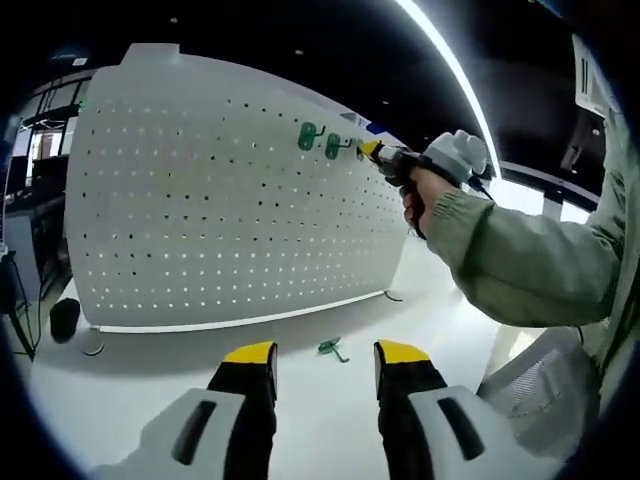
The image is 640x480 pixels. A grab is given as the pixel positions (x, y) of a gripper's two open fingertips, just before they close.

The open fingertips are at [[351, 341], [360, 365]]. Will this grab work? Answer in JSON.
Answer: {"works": false, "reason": "misses"}

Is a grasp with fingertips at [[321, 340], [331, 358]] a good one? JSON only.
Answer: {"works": true}

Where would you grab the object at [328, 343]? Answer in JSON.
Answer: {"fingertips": [[323, 336], [329, 360]]}

